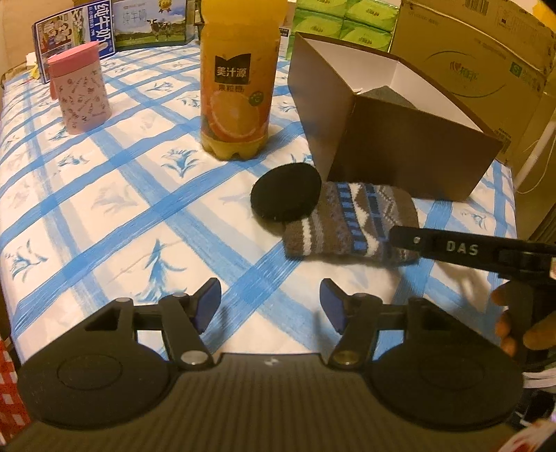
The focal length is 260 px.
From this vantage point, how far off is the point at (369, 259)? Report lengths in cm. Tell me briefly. The camera is separated from the point at (369, 259) by 23.1cm.
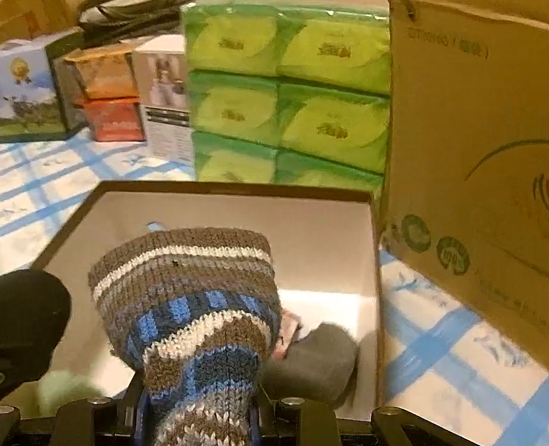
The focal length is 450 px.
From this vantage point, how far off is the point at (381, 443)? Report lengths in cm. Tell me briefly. The camera is separated from the point at (381, 443) by 8.5cm.
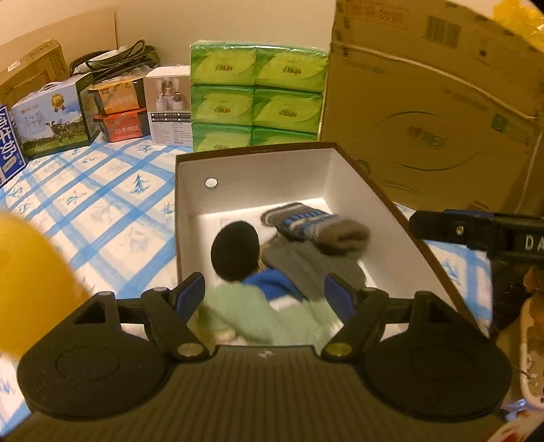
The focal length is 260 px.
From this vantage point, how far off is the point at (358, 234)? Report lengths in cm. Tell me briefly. The camera is separated from the point at (358, 234) by 30.4cm.
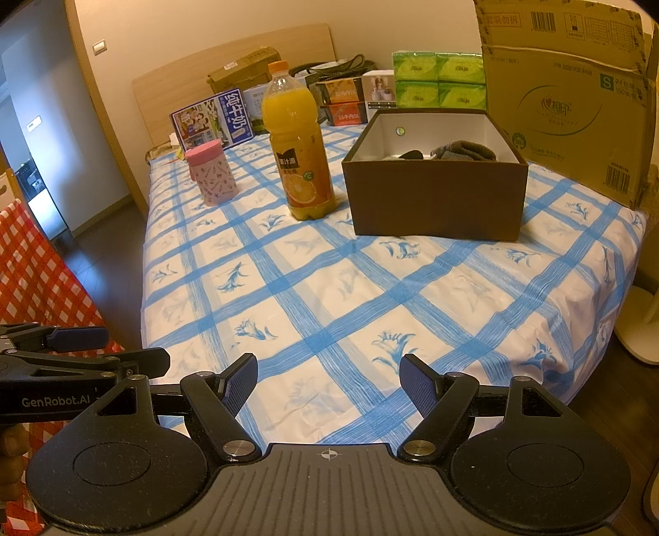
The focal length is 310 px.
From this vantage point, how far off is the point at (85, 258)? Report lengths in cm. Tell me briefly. The camera is separated from the point at (85, 258) by 203.0cm.
